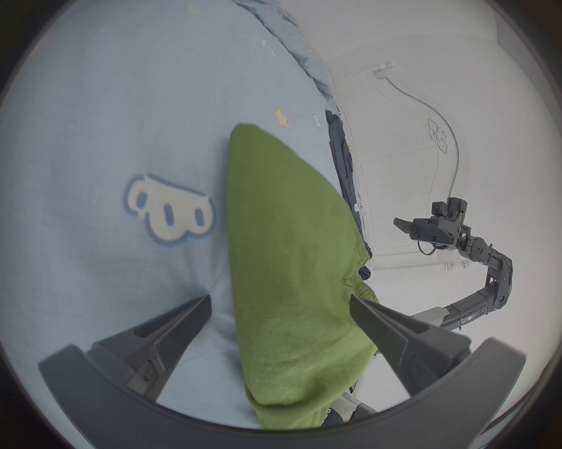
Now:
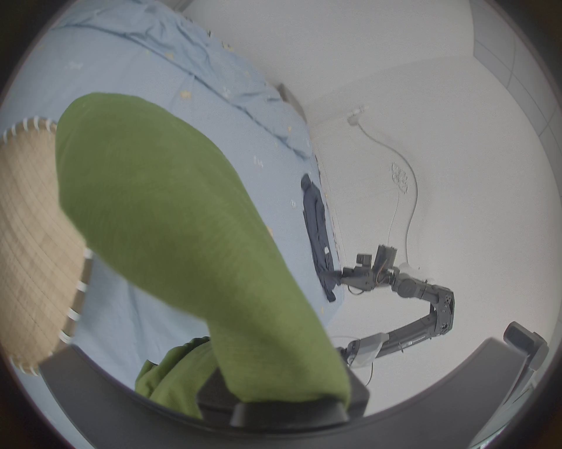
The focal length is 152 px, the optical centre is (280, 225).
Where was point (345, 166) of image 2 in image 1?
[373, 118]
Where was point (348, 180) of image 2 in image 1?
[376, 134]
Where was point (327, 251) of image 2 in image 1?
[356, 209]
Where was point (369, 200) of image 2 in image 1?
[403, 157]
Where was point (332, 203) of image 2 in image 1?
[357, 159]
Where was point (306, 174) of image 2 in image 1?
[329, 111]
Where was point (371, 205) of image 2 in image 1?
[406, 163]
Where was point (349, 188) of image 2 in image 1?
[378, 143]
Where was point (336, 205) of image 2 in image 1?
[362, 162]
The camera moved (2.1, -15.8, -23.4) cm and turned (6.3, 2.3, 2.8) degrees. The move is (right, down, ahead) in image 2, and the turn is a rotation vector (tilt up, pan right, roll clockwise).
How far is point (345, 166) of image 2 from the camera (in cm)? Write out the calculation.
In image 1: (373, 118)
Lens distortion: too large to triangulate
Depth ≈ 106.9 cm
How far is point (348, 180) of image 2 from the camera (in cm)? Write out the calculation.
In image 1: (376, 134)
Lens distortion: too large to triangulate
Depth ≈ 105.0 cm
